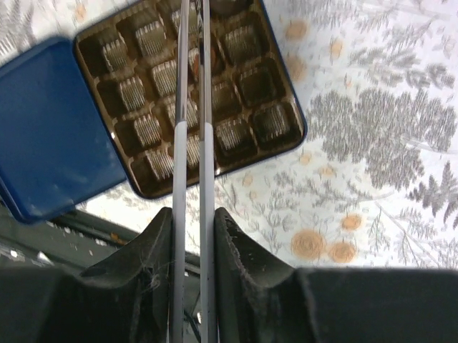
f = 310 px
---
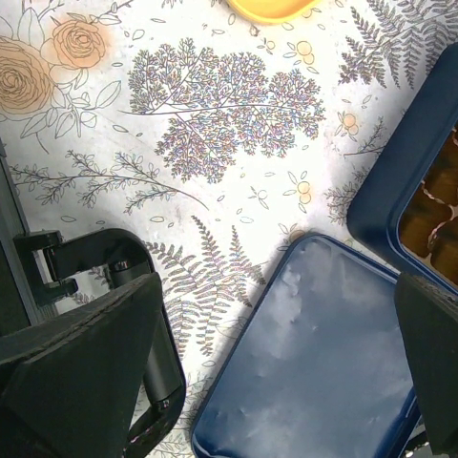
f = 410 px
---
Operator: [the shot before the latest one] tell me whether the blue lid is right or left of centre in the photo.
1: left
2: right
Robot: 1: left
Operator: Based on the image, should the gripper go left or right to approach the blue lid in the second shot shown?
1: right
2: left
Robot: 1: right
